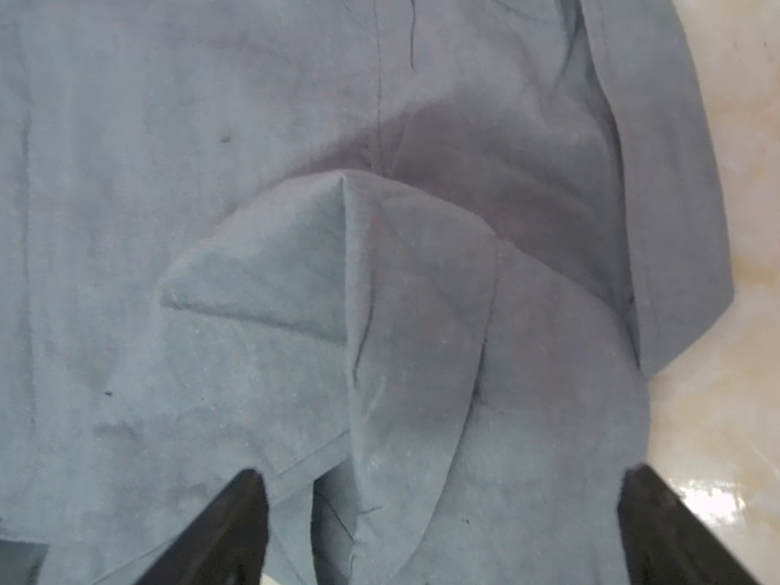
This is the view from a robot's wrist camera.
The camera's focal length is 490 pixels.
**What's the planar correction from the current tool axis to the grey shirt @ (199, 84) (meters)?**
Left by 0.117 m, up by 0.035 m.

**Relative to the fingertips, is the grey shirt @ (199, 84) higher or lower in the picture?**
Higher.

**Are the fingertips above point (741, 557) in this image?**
Yes.

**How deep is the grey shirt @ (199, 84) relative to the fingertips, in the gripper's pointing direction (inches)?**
7.3 in.

